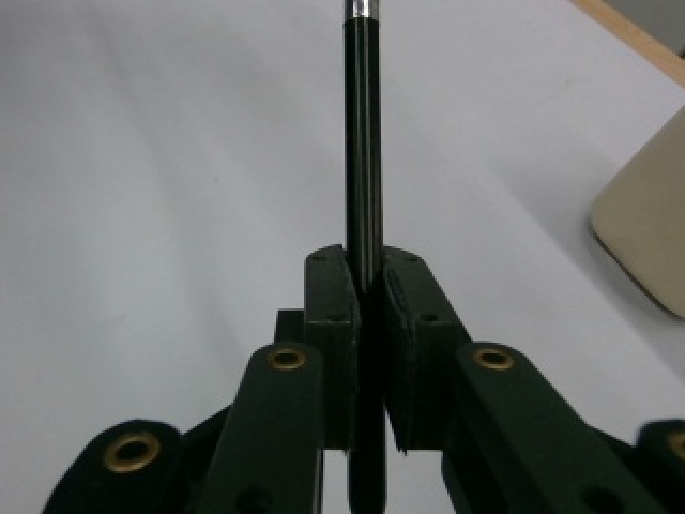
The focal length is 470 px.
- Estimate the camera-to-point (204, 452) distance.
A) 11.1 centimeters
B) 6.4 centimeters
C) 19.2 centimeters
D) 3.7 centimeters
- B
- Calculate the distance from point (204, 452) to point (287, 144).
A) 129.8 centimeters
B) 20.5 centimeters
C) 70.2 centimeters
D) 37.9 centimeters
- B
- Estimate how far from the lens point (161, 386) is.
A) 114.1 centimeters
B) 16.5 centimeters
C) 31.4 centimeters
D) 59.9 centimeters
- B
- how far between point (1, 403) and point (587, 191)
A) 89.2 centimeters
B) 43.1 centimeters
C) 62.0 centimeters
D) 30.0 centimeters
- D
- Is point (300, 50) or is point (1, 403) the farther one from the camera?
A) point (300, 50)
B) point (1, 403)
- A
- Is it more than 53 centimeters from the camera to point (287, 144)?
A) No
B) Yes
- A
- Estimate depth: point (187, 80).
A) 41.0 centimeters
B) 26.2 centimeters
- B
